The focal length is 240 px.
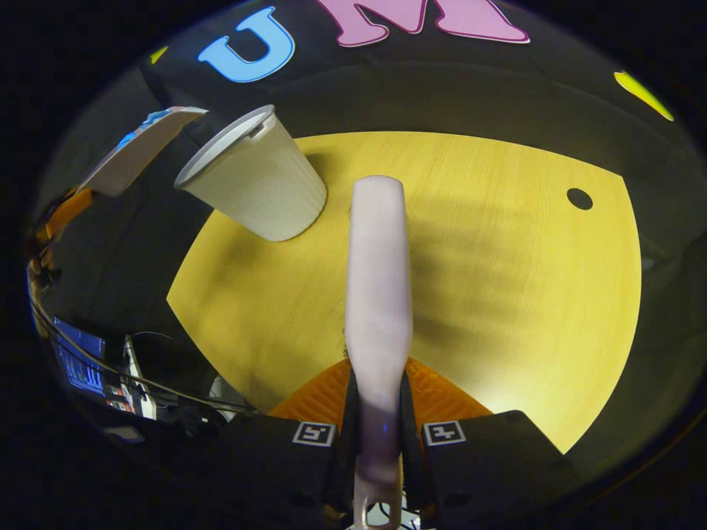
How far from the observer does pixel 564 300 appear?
0.220m

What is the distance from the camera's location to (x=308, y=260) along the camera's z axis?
1.371ft

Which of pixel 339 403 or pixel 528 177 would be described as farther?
pixel 528 177

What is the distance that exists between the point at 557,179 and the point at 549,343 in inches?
12.91

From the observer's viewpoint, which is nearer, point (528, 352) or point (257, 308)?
point (528, 352)

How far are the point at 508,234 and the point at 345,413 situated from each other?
0.325 metres

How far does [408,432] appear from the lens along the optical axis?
67 millimetres

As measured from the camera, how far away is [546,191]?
286mm

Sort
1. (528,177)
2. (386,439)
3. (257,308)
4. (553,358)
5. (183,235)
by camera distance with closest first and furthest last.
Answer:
(386,439) < (553,358) < (528,177) < (257,308) < (183,235)

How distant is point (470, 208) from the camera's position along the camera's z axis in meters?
0.318

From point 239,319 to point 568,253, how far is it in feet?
1.972

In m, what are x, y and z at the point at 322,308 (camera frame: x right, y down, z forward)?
(-0.050, 0.079, 0.369)

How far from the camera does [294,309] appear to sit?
0.390m

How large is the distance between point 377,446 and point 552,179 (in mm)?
494

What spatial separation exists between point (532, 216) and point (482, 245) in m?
0.110

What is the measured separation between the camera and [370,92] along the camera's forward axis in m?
0.324

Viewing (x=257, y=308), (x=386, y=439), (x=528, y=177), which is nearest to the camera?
(x=386, y=439)

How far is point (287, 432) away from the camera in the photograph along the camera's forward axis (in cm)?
6.2

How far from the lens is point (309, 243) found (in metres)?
0.432

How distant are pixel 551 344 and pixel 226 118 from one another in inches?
40.79

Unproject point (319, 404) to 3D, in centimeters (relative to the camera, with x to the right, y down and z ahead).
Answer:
(-1.7, 7.2, 9.0)

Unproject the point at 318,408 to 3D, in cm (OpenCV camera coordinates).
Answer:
(-1.7, 7.3, 8.7)

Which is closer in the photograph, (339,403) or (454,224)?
(339,403)
